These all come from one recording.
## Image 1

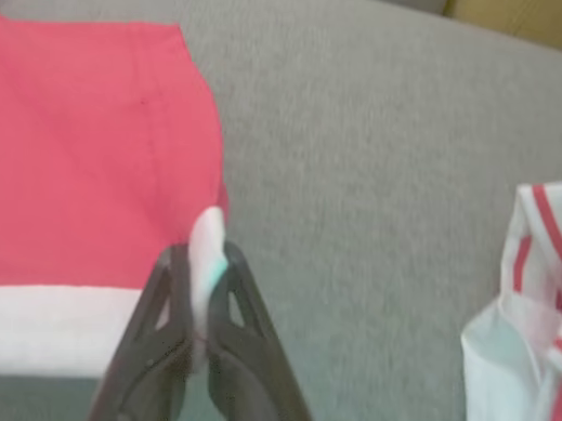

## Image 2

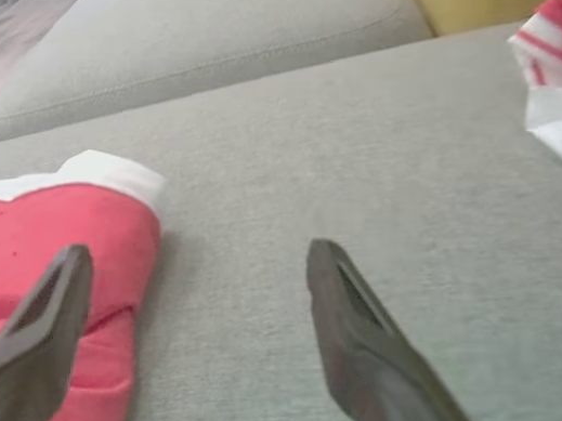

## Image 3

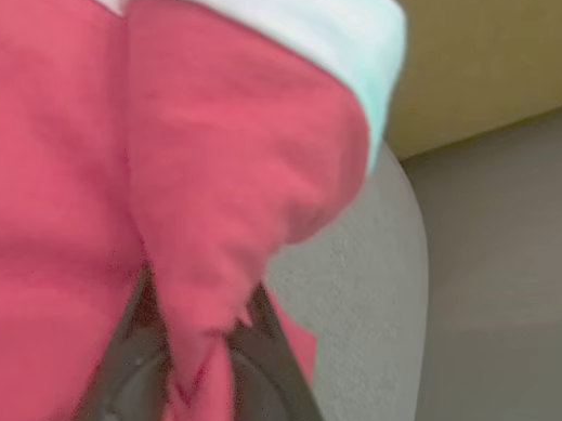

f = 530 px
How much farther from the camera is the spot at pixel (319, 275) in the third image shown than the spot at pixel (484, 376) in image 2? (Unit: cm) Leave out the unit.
16.6
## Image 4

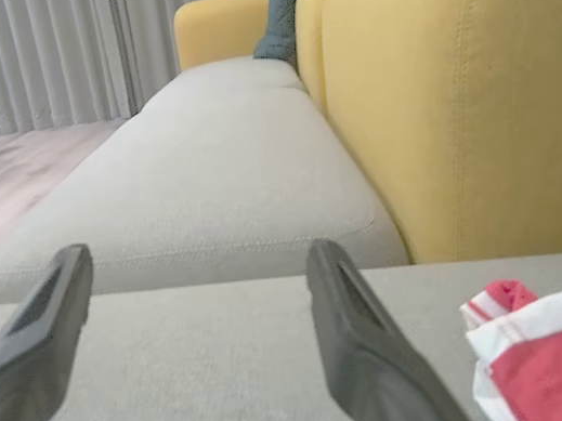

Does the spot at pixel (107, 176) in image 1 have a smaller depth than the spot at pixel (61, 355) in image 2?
no
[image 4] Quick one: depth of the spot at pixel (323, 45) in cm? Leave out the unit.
154.8
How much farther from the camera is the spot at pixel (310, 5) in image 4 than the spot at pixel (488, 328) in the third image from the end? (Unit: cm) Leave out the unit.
164.6
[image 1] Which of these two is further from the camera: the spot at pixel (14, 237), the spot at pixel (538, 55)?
spot at pixel (538, 55)
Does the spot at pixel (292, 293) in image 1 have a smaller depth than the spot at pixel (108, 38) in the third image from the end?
yes
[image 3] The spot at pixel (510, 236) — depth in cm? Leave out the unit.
47.3
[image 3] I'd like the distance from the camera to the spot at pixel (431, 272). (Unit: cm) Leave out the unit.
50.4
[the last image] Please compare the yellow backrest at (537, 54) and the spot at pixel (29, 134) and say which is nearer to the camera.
yellow backrest at (537, 54)
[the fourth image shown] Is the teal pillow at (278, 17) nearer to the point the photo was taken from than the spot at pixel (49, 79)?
yes
